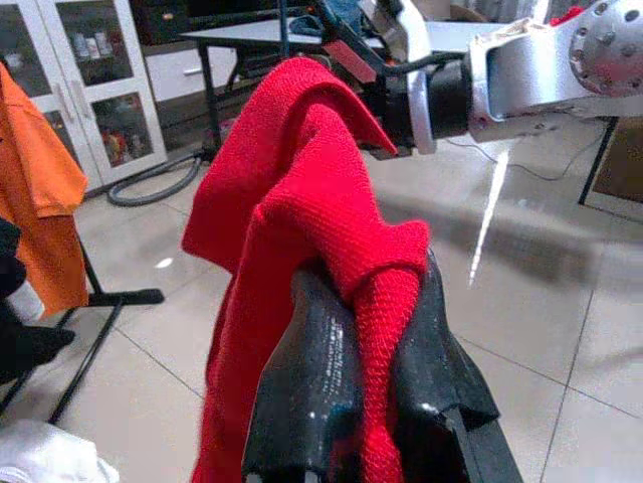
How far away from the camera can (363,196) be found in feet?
0.270

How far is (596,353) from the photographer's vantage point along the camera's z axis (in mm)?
1005

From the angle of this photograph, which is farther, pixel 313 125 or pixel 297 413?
pixel 313 125

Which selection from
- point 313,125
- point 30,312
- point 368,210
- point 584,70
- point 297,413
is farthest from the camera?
point 30,312

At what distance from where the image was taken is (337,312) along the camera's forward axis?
68 mm

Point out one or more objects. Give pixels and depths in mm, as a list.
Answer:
- red fabric [372,271]: 68 mm

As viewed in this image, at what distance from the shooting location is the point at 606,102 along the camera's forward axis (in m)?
0.250

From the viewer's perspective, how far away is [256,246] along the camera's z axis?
0.097 meters

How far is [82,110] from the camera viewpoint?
5.014 ft

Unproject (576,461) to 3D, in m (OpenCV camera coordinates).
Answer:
(0.505, 0.434, 0.816)

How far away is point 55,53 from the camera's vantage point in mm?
1404

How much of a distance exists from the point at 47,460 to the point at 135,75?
141.9 cm

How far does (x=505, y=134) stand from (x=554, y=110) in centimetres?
3.3

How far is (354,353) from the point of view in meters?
0.063

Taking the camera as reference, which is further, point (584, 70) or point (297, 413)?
point (584, 70)

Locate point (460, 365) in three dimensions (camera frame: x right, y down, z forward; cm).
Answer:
(2.1, 1.9, 6.2)

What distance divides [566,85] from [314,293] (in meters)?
0.255
